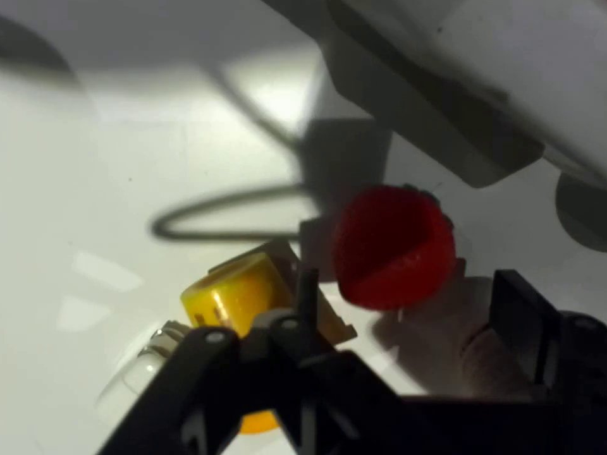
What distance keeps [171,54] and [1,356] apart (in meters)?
0.175

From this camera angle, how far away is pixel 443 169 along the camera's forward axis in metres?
0.177

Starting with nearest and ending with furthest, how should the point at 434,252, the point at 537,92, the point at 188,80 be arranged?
the point at 537,92, the point at 434,252, the point at 188,80

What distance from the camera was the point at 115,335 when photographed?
224mm

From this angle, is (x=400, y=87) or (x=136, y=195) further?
(x=136, y=195)

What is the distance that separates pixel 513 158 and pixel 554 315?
0.070 meters

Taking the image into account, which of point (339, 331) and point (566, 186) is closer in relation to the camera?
point (566, 186)

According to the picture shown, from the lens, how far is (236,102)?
0.178 m

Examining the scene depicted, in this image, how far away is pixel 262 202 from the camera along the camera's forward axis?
19.1 centimetres

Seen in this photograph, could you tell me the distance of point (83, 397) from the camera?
24.0 cm

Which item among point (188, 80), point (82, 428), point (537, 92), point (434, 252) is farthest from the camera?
point (82, 428)

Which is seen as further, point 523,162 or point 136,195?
point 136,195

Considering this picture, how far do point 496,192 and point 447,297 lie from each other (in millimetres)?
49

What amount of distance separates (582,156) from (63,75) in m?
0.181

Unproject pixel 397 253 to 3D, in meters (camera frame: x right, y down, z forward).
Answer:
(0.032, 0.009, 0.155)

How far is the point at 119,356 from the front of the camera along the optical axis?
228mm

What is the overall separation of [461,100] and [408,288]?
0.234 ft

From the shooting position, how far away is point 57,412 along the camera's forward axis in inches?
9.70

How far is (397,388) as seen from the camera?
0.703 ft

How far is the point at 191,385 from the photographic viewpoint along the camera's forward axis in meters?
0.098

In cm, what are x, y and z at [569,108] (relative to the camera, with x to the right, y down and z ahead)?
(6.6, -3.0, 11.3)

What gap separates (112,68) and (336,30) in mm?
85

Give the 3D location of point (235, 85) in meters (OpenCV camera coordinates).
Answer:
(-0.025, -0.053, 0.175)
